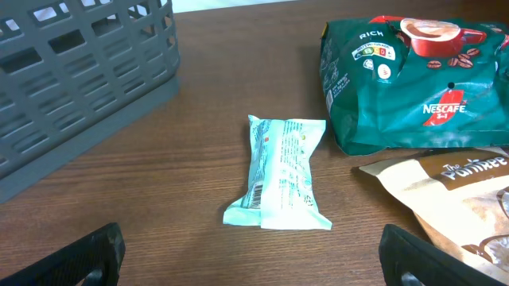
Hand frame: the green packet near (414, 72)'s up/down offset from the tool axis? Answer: 2.9 cm up
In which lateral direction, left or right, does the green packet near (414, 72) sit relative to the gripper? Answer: Right
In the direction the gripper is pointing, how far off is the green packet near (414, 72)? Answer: About 18.5 cm
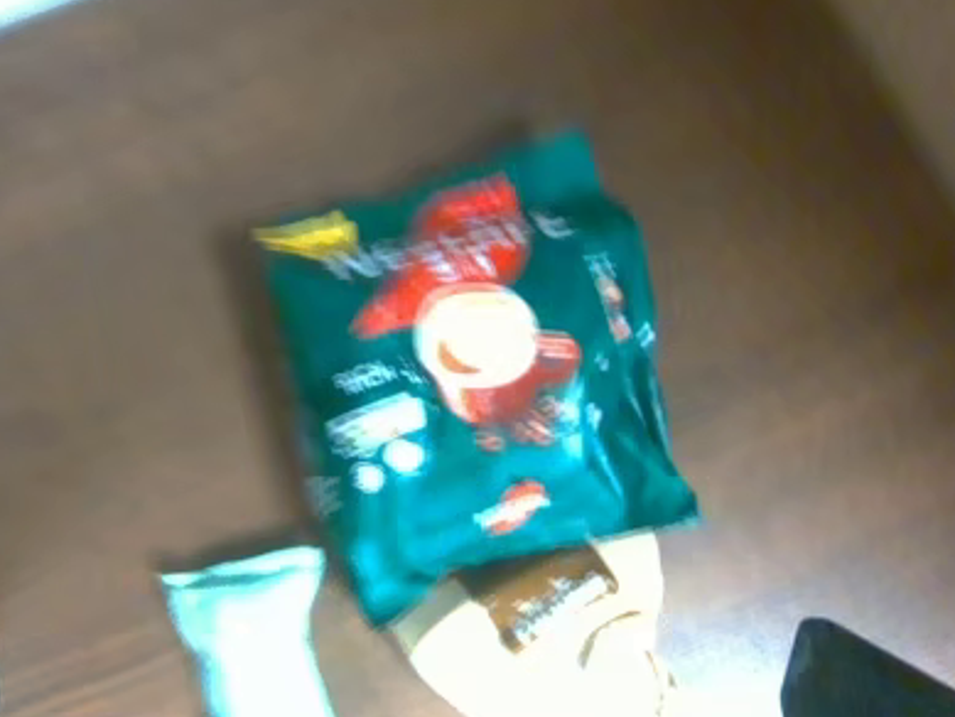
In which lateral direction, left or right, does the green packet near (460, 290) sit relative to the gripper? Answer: Right
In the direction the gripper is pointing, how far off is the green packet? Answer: About 31.0 cm
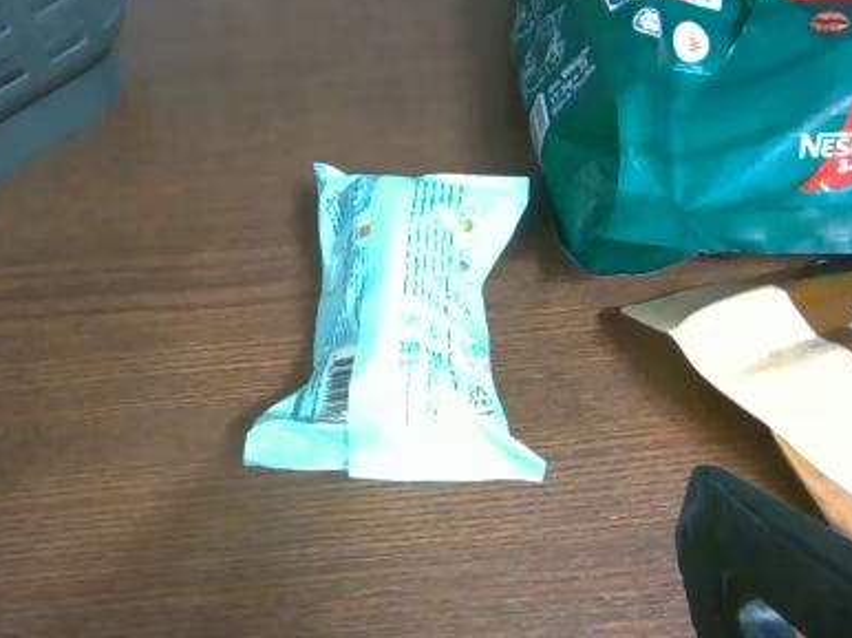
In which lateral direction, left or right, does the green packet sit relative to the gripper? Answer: Right
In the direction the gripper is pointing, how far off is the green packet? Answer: About 18.6 cm
